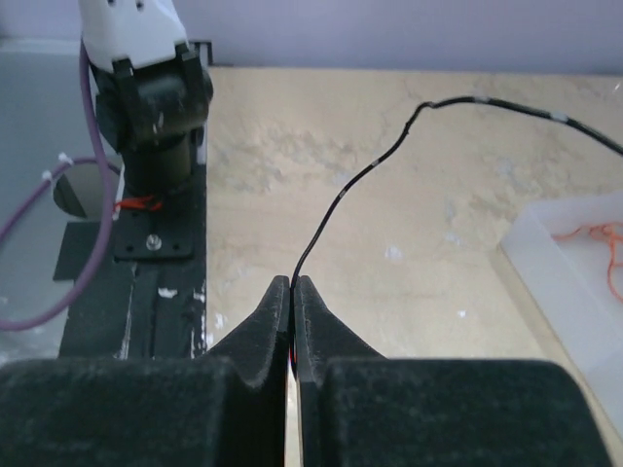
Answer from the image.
**Question:** Guess how far pixel <563, 305> is from the lens. In inches, please.
**Answer:** Estimated at 14.5 in.

**Question:** Say which is more distant from the camera: pixel <329, 293> or pixel <55, 309>.
**Answer:** Pixel <329, 293>, by depth.

**Question:** How much farther away does pixel <473, 98> sit than pixel <176, 266>? In inches, please.
**Answer:** Just about 9.0 in.

**Question:** Depth reading at pixel <268, 246>? In inches, please.
**Answer:** Approximately 15.9 in.

**Question:** distance from pixel <473, 98> to pixel <176, 266>? In inches, please.
**Answer:** I'd say 18.4 in.

